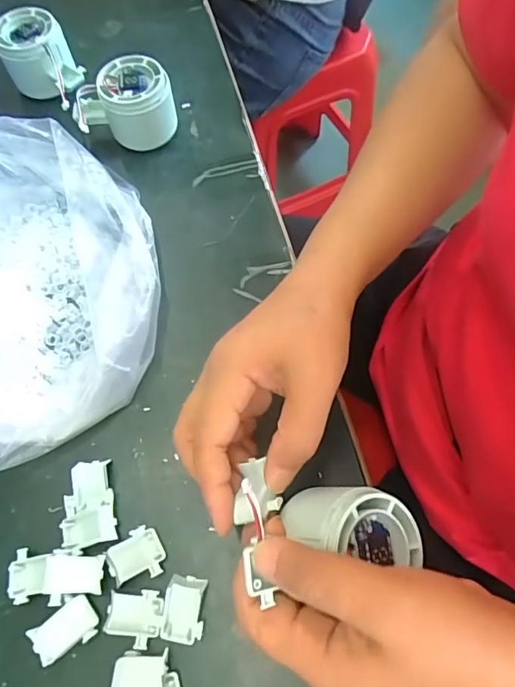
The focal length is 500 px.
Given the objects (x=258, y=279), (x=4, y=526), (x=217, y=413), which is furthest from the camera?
(x=258, y=279)

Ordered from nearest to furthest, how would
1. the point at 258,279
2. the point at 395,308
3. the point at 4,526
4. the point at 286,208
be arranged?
1. the point at 4,526
2. the point at 258,279
3. the point at 395,308
4. the point at 286,208

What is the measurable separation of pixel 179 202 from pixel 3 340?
17.3 cm

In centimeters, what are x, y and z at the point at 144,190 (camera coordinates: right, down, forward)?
(-9.3, -12.5, 40.9)

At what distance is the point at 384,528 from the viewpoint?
238 mm

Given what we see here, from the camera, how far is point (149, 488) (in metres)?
0.319

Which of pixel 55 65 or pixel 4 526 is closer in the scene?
pixel 4 526

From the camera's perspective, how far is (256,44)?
0.771m

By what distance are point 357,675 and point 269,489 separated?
8.7 cm

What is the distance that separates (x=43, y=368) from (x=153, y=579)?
158 millimetres

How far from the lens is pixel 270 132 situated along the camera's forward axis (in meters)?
0.938

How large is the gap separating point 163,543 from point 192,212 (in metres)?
0.250

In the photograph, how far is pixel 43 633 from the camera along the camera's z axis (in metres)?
0.281

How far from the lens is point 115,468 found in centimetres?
32.5

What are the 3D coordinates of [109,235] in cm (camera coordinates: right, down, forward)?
(-11.8, -8.6, 39.7)

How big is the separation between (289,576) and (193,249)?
0.258 meters

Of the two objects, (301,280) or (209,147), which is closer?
(301,280)

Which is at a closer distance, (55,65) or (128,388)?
(128,388)

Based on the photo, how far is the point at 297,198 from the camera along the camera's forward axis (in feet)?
3.689

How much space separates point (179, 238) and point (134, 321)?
8.8cm

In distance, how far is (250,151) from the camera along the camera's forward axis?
1.415 feet

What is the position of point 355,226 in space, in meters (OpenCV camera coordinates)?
(0.055, -0.066, 0.280)

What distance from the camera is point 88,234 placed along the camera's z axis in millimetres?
389
